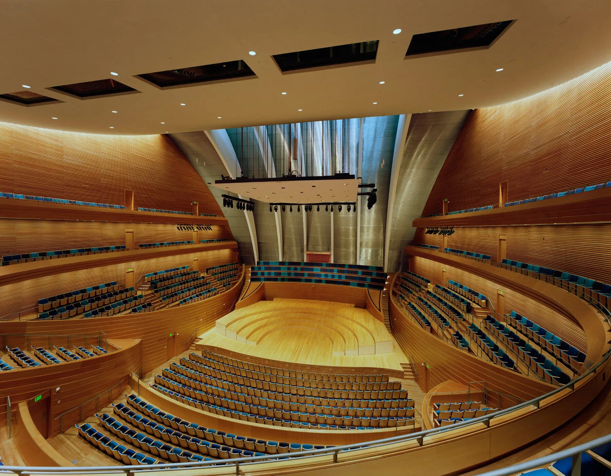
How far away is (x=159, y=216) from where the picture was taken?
14.4m

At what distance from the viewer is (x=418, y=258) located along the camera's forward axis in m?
17.8

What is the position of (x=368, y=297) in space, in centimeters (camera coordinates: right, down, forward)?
(366, 346, 1664)

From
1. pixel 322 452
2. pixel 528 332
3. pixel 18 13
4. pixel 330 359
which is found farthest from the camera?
pixel 330 359

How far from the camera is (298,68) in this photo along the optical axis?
5.64 m

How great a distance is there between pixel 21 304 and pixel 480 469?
13023 millimetres

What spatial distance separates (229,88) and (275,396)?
8.52 m

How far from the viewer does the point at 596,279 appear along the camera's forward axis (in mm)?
6762

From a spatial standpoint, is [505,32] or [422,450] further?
[505,32]

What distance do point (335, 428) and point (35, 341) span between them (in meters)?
9.08

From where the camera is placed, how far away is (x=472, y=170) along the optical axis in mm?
12211

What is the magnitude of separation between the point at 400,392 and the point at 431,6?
30.3 ft

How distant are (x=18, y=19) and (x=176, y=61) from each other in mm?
2022

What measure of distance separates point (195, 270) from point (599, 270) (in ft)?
59.2

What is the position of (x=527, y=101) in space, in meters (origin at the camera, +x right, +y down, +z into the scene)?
(7.01, -4.31, 8.99)

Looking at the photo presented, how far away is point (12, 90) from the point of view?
6000mm

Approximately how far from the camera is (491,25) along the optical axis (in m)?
4.91

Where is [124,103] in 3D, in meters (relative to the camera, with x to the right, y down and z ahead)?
(-4.51, -3.35, 7.10)

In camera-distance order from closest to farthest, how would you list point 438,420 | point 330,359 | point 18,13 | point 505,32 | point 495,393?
point 18,13 < point 505,32 < point 438,420 < point 495,393 < point 330,359

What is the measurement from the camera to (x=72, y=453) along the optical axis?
251 inches

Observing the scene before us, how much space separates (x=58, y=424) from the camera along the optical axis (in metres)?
7.34

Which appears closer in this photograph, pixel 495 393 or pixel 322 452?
pixel 322 452

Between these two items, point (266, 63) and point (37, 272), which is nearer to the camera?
point (266, 63)
